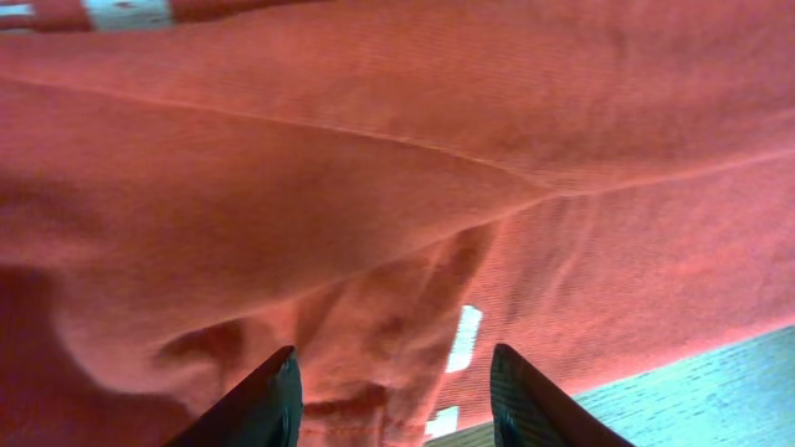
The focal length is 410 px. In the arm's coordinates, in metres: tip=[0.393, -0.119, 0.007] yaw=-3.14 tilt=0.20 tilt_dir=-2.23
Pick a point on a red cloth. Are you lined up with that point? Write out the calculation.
Red cloth: pixel (302, 174)
Spot straight below the gripper: (388, 326)
Error right in the picture ≈ -0.021 m
Error up in the picture ≈ 0.043 m
Picture right, in the arm's axes = (cos(yaw), sin(yaw)) = (cos(-3.14), sin(-3.14)) = (-1.000, -0.002)
Picture up, in the arm's axes = (-sin(yaw), cos(yaw)) = (0.002, -1.000)
Move = error right × picture right + error up × picture up = -0.021 × (-1.000, -0.002) + 0.043 × (0.002, -1.000) = (0.021, -0.043) m
New position = tip + move = (0.393, -0.119) + (0.021, -0.043) = (0.414, -0.162) m
Length of the move = √(0.021² + (-0.043)²) = 0.048 m
Lined up (within 0.02 m)? 0.048 ≥ 0.02, so no
